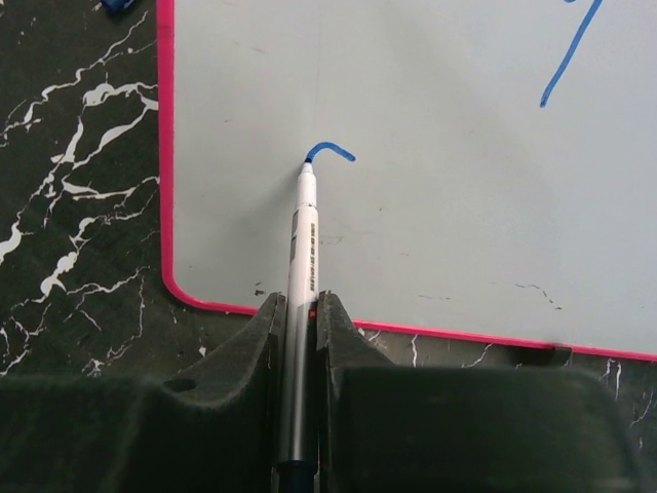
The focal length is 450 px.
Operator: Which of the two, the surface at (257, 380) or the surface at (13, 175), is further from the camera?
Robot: The surface at (13, 175).
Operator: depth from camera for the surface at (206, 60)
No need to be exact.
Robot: 0.16 m.
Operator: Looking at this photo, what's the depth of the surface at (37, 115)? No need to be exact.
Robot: 0.28 m.
